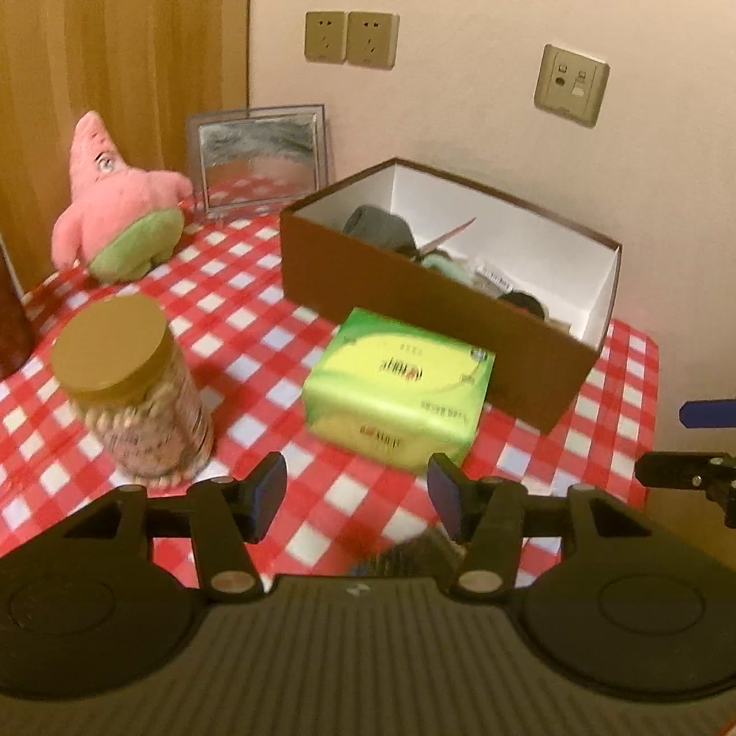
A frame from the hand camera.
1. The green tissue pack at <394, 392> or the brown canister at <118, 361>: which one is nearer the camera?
the brown canister
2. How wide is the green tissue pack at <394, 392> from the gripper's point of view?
about 12.8 cm
